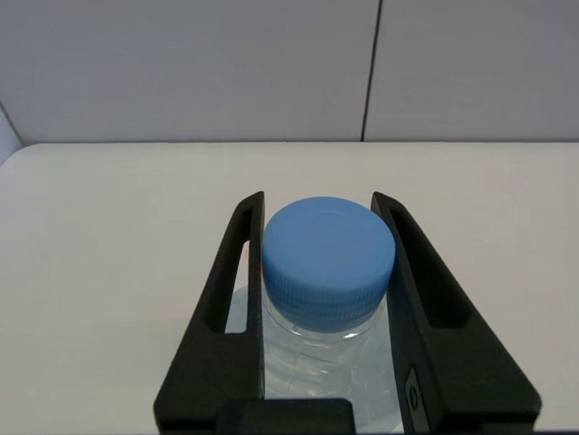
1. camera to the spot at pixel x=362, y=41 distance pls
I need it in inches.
approx. 15.4 inches
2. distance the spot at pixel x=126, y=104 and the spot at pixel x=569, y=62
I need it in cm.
approx. 47.1 centimeters
